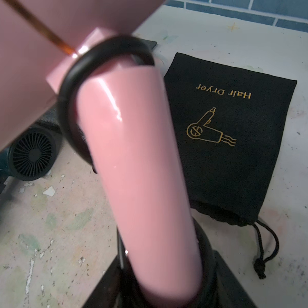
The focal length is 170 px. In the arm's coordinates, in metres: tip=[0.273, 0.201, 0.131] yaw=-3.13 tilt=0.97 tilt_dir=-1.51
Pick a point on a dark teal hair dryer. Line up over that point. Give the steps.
Dark teal hair dryer: at (31, 154)
Where the gripper would land: (170, 260)
Error right in the image ≈ -0.179 m
Error up in the image ≈ 0.111 m
Image right, in the arm's axes = (cos(yaw), sin(yaw)) = (cos(-3.13), sin(-3.13)) = (-1.000, -0.012)
Image up, in the arm's axes = (-sin(yaw), cos(yaw)) = (0.012, -1.000)
Move = error right × image right + error up × image up = -0.179 × (-1.000, -0.012) + 0.111 × (0.012, -1.000) = (0.180, -0.109) m
Goal = tip + move = (0.273, 0.201) + (0.180, -0.109) = (0.453, 0.092) m
Length of the move = √(0.180² + (-0.109)²) = 0.210 m
Already lined up (within 0.02 m)? 0.210 ≥ 0.02, so no
